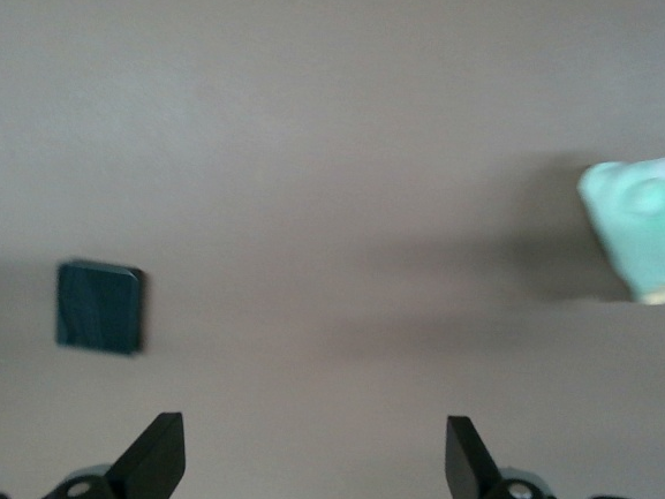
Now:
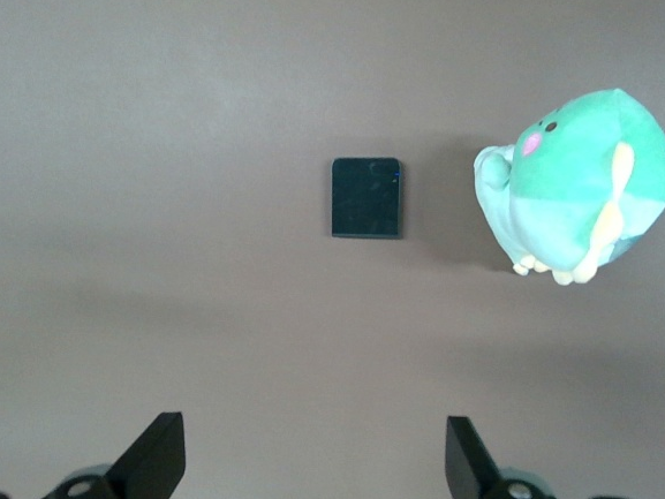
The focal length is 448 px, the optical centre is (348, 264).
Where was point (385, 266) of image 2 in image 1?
[491, 314]
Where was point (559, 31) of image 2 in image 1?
out of view
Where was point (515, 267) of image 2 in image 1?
[641, 297]
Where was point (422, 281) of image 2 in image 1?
[534, 324]
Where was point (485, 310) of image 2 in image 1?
[608, 346]
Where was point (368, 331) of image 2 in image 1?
[476, 390]
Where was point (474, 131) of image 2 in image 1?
[581, 146]
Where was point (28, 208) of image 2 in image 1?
[28, 305]
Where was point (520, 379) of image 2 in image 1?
[652, 416]
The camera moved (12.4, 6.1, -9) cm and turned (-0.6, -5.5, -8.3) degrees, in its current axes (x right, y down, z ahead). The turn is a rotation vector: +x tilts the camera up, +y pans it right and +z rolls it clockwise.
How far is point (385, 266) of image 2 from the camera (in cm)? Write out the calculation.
Same point in image 1: (491, 314)
Lens distortion: small
With the camera's turn undone = (491, 314) rotated by (0.6, 5.5, 8.3) degrees = (531, 335)
Shift in x = 531 - 385 = 146 px
Pixels from centre = 531 - 348 = 183 px
Depth = (focal length × move right - pixels from centre × move ahead) / shift = (448 × 12.4 - 183 × (-9)) / 146 = (5555.2 - (-1647)) / 146 = 7202.2 / 146 = 49.3 cm
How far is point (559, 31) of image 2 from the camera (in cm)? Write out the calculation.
Same point in image 1: out of view, so can't triangulate
Estimated depth ≈ 42.6 cm
